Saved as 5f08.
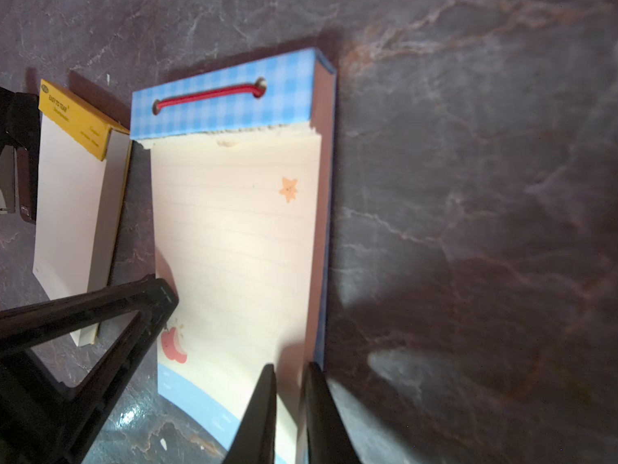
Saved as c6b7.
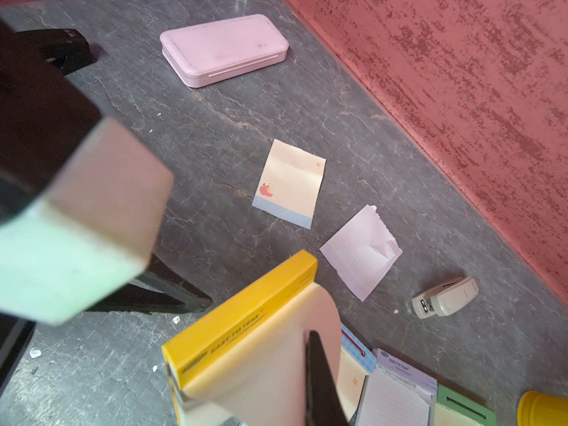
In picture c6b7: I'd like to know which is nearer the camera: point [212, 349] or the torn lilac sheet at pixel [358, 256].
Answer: Point [212, 349] is the nearer one.
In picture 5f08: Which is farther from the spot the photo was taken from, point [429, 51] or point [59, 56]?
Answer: The farther one is point [59, 56].
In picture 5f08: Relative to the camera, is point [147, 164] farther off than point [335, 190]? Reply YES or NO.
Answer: YES
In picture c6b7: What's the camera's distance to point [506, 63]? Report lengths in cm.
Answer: About 34.3 cm.
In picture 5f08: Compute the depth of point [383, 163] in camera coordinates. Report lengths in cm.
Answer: Depth: 8.9 cm.
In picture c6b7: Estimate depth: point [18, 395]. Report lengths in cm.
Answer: Looks like 23.3 cm.
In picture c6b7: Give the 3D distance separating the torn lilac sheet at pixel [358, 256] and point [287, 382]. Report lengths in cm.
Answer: I'd say 30.6 cm.
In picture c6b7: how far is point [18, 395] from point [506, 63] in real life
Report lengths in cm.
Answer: Somewhere around 67.4 cm.
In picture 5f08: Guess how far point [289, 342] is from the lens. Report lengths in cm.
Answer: That's 9.7 cm.
